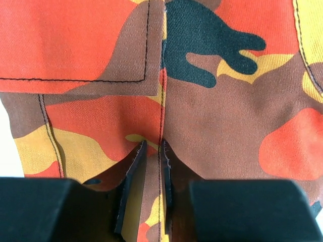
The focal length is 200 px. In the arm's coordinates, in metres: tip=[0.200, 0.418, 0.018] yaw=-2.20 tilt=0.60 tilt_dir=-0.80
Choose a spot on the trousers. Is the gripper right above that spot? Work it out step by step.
Trousers: pixel (227, 101)
Where the gripper would land: (153, 145)
Error right in the picture ≈ 0.045 m
Error up in the picture ≈ 0.037 m
Picture right, in the arm's axes = (cos(yaw), sin(yaw)) = (cos(-2.20), sin(-2.20)) = (-0.589, -0.808)
Picture up, in the arm's axes = (-sin(yaw), cos(yaw)) = (0.808, -0.589)
Move = error right × picture right + error up × picture up = 0.045 × (-0.589, -0.808) + 0.037 × (0.808, -0.589) = (0.003, -0.058) m
New position = tip + move = (0.200, 0.418) + (0.003, -0.058) = (0.203, 0.360) m
Distance to move = √(0.003² + (-0.058)²) = 0.058 m
Lined up (within 0.02 m)? 0.058 ≥ 0.02, so no
